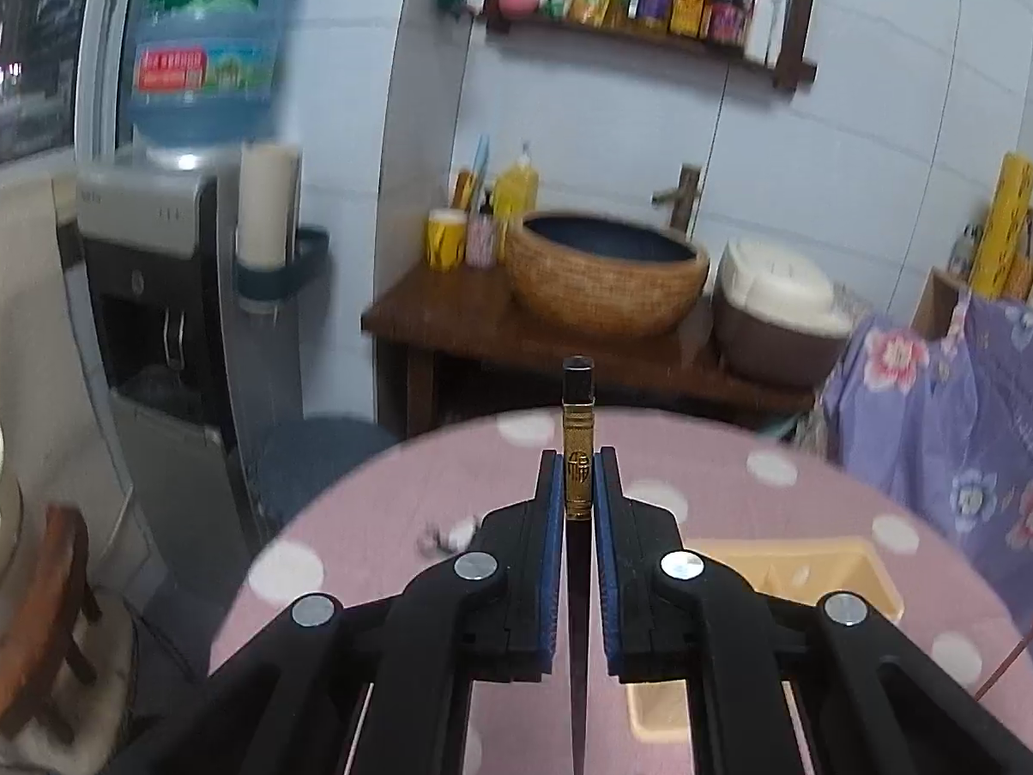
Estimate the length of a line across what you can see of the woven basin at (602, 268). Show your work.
Real span ≈ 35.8 cm
Opposite edges: (499, 253), (698, 298)
Span in the image = √((698 - 499)² + (298 - 253)²) = 204 px
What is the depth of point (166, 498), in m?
0.763
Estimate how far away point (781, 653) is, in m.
0.063
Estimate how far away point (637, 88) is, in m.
1.088
